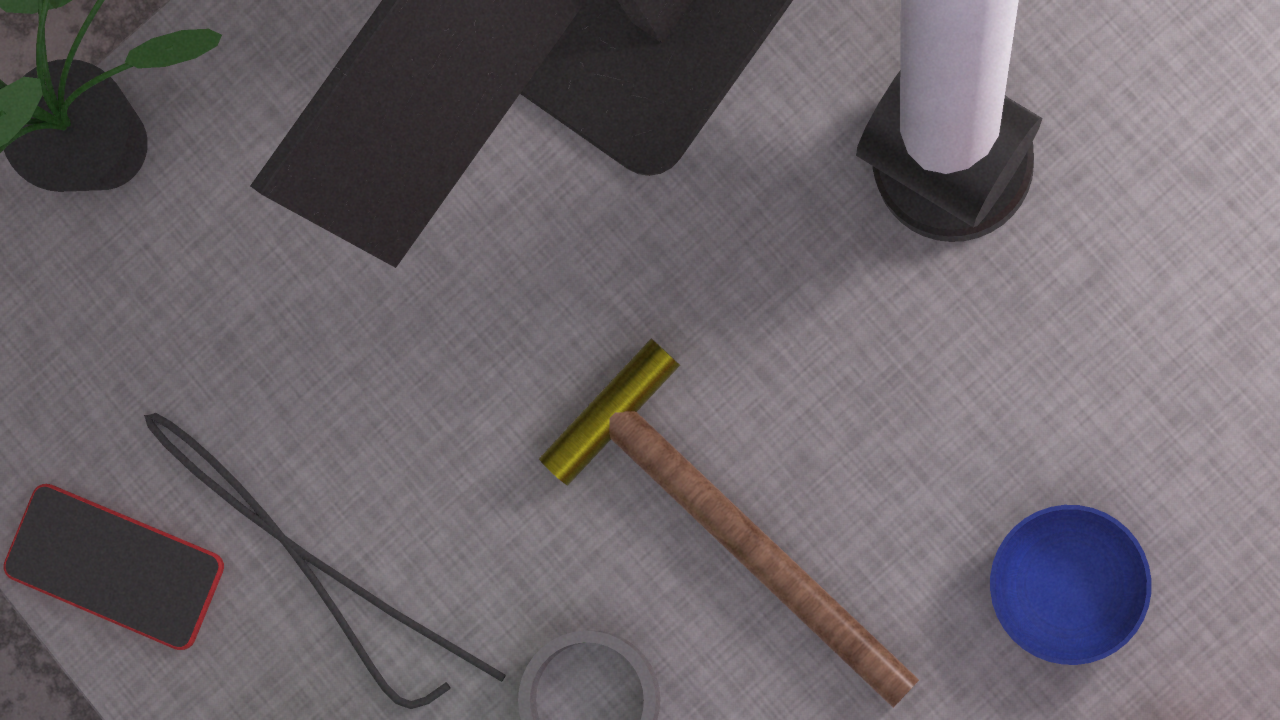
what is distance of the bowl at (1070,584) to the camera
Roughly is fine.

6 feet

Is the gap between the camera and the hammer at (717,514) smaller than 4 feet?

No

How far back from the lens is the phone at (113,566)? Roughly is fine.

6 feet

